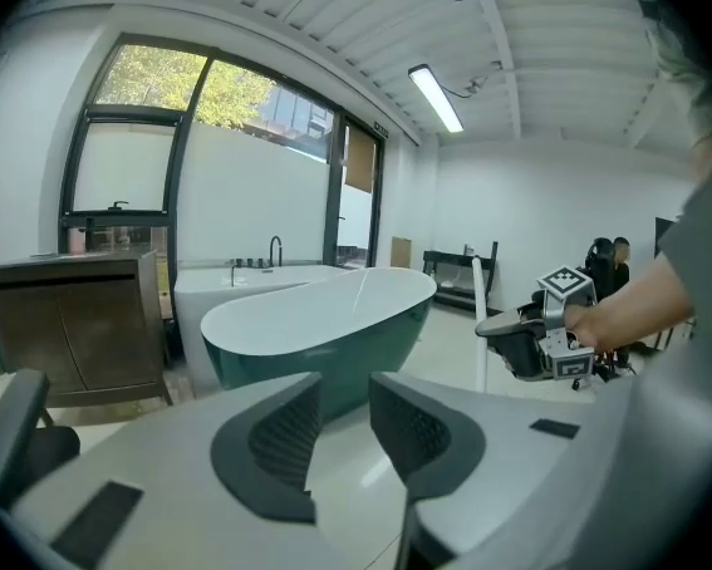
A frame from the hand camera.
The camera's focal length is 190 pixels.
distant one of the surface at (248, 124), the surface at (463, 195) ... The surface at (463, 195).
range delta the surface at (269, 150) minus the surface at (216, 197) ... 0.33 meters.
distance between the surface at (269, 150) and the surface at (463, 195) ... 4.42 meters.
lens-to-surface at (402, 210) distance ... 4.34 meters.
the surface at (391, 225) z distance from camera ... 4.27 meters.
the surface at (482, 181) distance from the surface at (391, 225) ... 2.59 meters.
